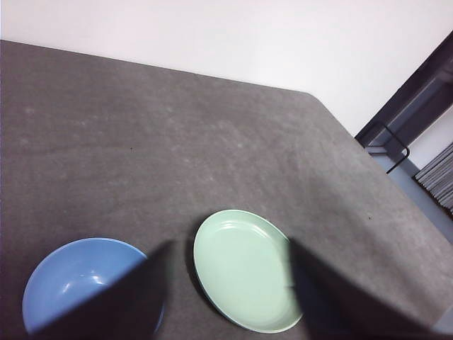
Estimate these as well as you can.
Question: quick check: the deep ridged blue bowl at (81, 283) left or right of the tool tip
Answer: Going by the photo, left.

Question: How far in the gripper's pointing direction does the deep ridged blue bowl at (81, 283) lie beyond the fingertips?
Answer: About 199 mm.

Question: Which vertical adjustment, up or down in the camera picture, aims the jaws straight at the deep ridged blue bowl at (81, 283)?
Answer: Down, toward the deep ridged blue bowl at (81, 283).

